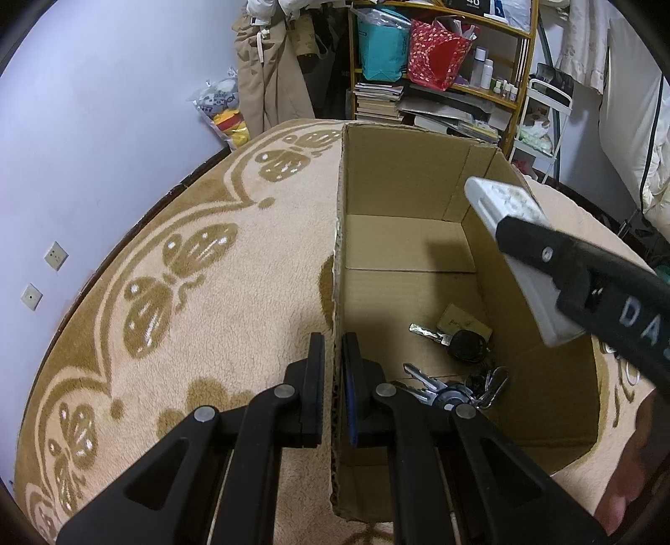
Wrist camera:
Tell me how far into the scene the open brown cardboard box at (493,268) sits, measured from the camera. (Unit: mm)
In this image, the depth of the open brown cardboard box at (493,268) is roughly 199 millimetres.

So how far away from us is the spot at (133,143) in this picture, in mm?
Looking through the camera, the spot at (133,143) is about 686 millimetres away.

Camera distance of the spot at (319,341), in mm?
Seen from the camera, the spot at (319,341) lies at a depth of 105 millimetres.

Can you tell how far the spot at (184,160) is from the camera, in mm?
Looking through the camera, the spot at (184,160) is about 939 millimetres away.

